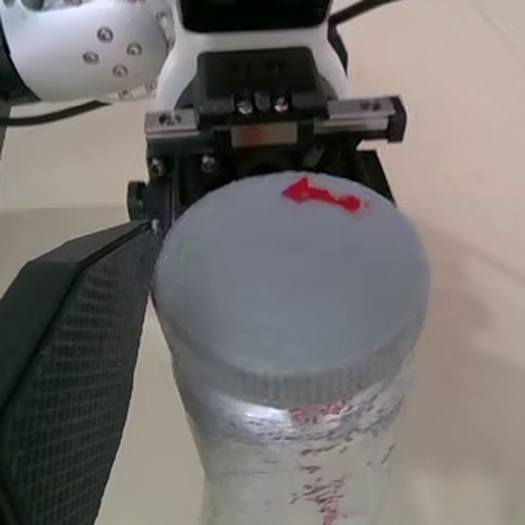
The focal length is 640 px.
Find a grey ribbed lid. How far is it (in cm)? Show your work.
Location: (291, 296)
Edges: (153, 289), (427, 289)
Span in the image = 427 - 153 = 274 px
True span: about 4.5 cm
Depth = focal length * true span / span in the image = 640 * 4.5 / 274 = 10.5 cm
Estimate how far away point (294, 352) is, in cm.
9.2
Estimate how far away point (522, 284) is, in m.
0.345
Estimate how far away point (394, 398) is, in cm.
10.7
